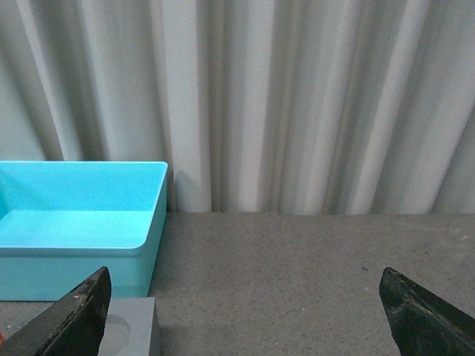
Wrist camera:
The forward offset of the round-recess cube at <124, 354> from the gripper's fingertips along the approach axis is 10.1 cm.
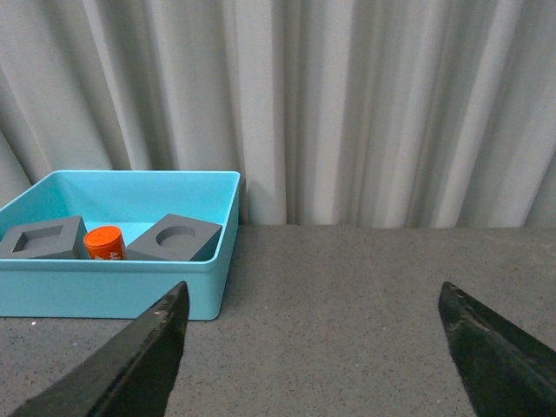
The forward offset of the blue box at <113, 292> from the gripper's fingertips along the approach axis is 22.2 cm.
